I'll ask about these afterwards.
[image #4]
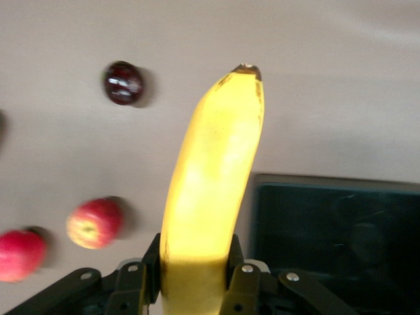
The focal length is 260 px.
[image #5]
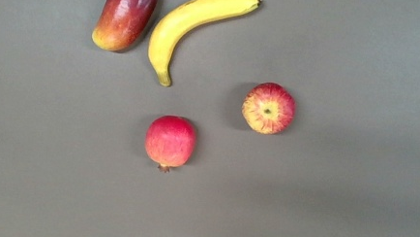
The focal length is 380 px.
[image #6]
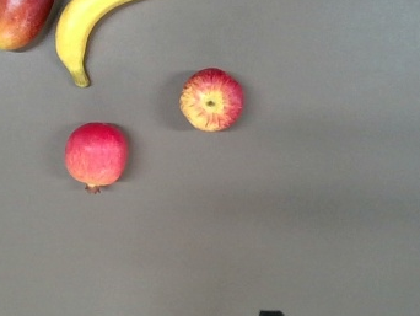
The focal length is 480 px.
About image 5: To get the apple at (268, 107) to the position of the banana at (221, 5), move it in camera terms 0.066 meters left, 0.146 meters up and 0.008 meters forward.
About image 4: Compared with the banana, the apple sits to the left in the photo.
